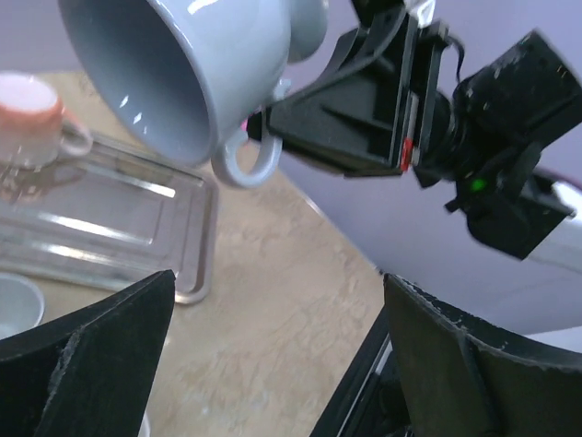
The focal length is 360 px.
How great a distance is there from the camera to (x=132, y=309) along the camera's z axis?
110mm

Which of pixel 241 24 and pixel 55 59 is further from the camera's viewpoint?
pixel 55 59

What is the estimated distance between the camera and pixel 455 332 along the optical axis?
8.5 cm

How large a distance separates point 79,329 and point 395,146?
0.605 ft

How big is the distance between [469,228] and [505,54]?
13.2 cm

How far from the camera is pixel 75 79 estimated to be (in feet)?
2.093

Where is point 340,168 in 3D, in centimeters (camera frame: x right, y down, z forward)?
(3.2, -3.2, 23.2)

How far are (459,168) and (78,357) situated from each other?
0.284m

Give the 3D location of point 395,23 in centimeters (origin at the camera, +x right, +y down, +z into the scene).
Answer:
(6.3, -11.7, 21.3)

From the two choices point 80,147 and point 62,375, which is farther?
point 80,147

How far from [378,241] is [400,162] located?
58.1 cm

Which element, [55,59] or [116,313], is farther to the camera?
[55,59]

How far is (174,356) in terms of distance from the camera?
43.8 cm

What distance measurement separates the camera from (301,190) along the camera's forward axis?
82.8cm

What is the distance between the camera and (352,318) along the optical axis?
632 millimetres

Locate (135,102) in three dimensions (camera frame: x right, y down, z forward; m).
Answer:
(-0.076, -0.057, 0.177)

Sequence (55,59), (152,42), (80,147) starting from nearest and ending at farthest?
(152,42), (80,147), (55,59)

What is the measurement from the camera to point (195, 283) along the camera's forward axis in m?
0.511

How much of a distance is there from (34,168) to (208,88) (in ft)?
1.591

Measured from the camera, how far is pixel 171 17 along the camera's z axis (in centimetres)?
11.8

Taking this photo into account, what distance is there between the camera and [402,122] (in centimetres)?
21.4

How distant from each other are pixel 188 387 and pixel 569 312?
0.660m

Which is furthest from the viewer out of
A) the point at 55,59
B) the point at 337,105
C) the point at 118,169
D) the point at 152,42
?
the point at 55,59
